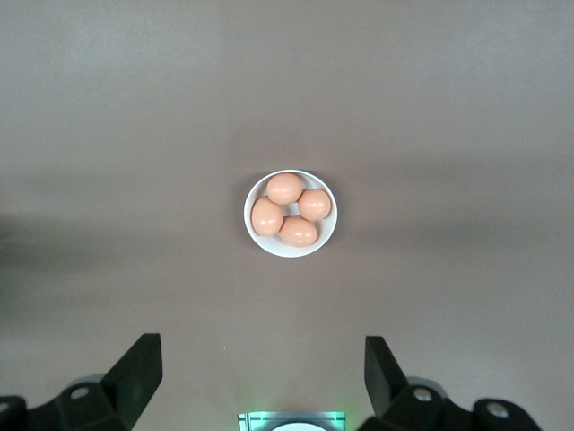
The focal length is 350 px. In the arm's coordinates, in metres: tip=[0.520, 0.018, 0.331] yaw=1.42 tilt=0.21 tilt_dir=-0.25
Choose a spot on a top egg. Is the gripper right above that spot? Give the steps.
Top egg: at (283, 186)
Spot straight below the gripper: (282, 193)
Error right in the picture ~ 0.002 m
Error up in the picture ~ 0.008 m
Picture right, in the arm's axes = (cos(yaw), sin(yaw)) = (cos(1.42), sin(1.42)) = (0.150, 0.989)
Picture up, in the arm's axes = (-sin(yaw), cos(yaw)) = (-0.989, 0.150)
Move = error right * picture right + error up * picture up = 0.002 * (0.150, 0.989) + 0.008 * (-0.989, 0.150) = (-0.008, 0.003) m
New position = tip + move = (0.520, 0.018) + (-0.008, 0.003) = (0.512, 0.021) m
Length of the move = sqrt((-0.008)**2 + 0.003**2) = 0.009 m
Lined up (within 0.02 m)? 0.009 < 0.02, so yes
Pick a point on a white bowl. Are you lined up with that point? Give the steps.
White bowl: at (272, 244)
Spot straight below the gripper: (282, 193)
Error right in the picture ~ -0.016 m
Error up in the picture ~ -0.075 m
Picture right, in the arm's axes = (cos(yaw), sin(yaw)) = (cos(1.42), sin(1.42)) = (0.150, 0.989)
Picture up, in the arm's axes = (-sin(yaw), cos(yaw)) = (-0.989, 0.150)
Move = error right * picture right + error up * picture up = -0.016 * (0.150, 0.989) + (-0.075) * (-0.989, 0.150) = (0.072, -0.027) m
New position = tip + move = (0.520, 0.018) + (0.072, -0.027) = (0.592, -0.009) m
Length of the move = sqrt(0.072**2 + (-0.027)**2) = 0.077 m
Lined up (within 0.02 m)? 0.077 >= 0.02, so no
